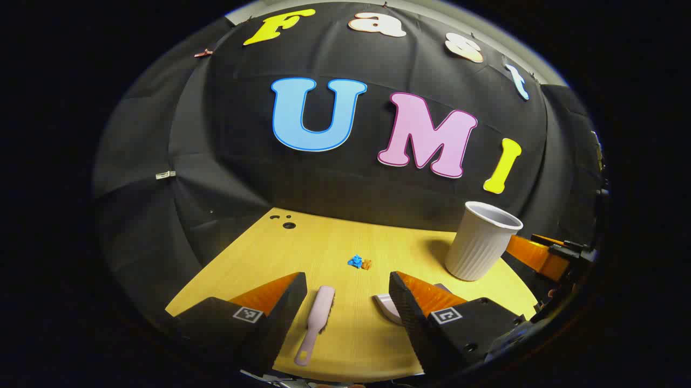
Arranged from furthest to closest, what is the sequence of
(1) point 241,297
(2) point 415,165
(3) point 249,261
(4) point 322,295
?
(2) point 415,165 → (3) point 249,261 → (4) point 322,295 → (1) point 241,297

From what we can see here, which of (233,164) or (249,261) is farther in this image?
(233,164)

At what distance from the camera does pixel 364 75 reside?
1.419 ft

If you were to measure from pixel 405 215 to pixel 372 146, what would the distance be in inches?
13.60

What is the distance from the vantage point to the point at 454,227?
66.8 cm

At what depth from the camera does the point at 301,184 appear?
25.69 inches

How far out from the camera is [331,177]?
0.626 meters

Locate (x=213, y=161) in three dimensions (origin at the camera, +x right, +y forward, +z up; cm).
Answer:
(-58.8, 59.2, 17.6)

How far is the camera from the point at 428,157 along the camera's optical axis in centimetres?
54.1

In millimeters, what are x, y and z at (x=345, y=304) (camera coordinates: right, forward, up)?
(0, 338, -294)

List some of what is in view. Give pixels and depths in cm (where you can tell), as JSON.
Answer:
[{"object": "pink dustpan", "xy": [387, 307], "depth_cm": 30.5}, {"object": "white bin", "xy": [482, 241], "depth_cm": 34.4}, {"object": "small pink broom", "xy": [315, 323]}, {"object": "wooden desktop", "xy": [334, 242], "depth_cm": 59.1}]

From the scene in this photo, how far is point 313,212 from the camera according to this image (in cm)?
73.5

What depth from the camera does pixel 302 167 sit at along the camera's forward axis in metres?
0.615

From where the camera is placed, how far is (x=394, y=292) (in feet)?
0.434

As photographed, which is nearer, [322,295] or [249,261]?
[322,295]

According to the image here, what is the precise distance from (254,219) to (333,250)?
44.2 centimetres

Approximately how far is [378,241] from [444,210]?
31.4cm

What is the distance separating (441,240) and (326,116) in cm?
72.9
